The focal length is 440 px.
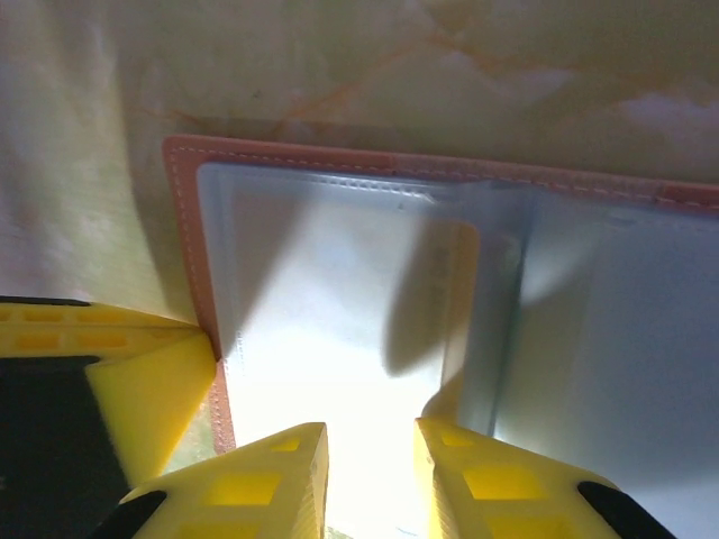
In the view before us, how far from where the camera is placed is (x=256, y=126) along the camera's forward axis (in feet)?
0.316

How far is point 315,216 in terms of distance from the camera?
0.094m

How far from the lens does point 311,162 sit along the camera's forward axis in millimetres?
93

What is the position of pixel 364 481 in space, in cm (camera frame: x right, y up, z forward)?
(0.1, -5.8, 11.9)

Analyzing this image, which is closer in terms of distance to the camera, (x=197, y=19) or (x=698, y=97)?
(x=698, y=97)

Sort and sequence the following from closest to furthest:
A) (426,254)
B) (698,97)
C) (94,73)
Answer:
(698,97) < (426,254) < (94,73)

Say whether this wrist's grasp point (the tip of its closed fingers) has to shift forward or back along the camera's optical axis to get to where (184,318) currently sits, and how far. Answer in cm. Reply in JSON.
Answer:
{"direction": "forward", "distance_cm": 3.8}

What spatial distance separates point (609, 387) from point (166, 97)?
0.379 ft

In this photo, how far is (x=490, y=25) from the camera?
7.1 centimetres

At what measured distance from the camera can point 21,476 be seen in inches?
3.25

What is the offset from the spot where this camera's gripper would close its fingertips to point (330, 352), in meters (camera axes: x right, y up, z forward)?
(-0.010, 0.017, 0.014)

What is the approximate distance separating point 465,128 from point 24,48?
0.123m

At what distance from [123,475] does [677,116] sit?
124 millimetres

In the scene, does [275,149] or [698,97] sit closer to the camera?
[698,97]

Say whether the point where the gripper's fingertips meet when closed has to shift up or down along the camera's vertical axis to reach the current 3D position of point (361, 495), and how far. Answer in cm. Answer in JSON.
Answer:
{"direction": "down", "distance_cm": 2.7}

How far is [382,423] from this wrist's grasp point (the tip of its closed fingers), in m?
0.016

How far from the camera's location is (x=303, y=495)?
2.51 inches

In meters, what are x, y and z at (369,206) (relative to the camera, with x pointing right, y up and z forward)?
(0.001, 0.013, 0.088)

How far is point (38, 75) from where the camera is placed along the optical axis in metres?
0.120

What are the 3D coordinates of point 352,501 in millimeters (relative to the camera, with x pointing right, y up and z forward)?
(-3, -67, 126)

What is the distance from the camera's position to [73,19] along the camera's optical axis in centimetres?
10.7

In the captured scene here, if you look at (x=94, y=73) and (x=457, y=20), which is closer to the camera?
(x=457, y=20)

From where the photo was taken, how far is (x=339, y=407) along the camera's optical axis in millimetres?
113

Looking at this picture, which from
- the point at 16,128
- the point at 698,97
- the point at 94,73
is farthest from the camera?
the point at 16,128

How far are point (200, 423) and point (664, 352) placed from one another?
136 mm

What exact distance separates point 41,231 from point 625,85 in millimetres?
170

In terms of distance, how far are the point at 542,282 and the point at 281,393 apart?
0.075m
